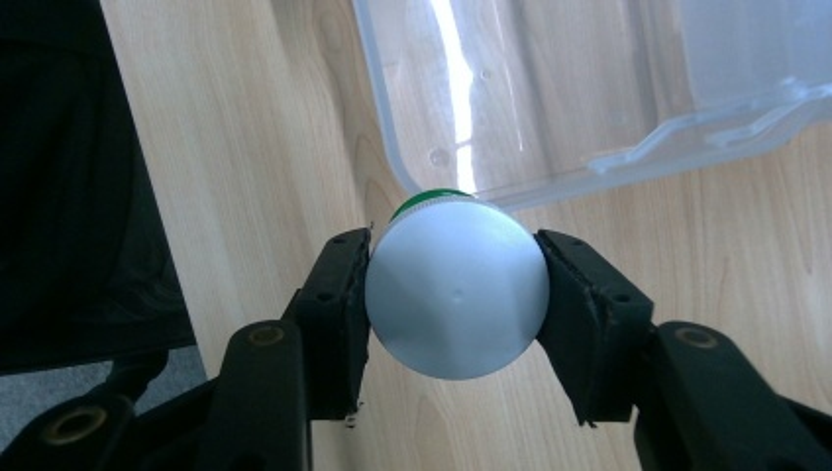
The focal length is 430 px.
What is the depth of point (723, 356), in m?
0.06
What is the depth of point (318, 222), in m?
0.27
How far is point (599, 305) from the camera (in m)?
0.07
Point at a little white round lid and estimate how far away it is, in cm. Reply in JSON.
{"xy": [458, 275], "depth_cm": 8.8}
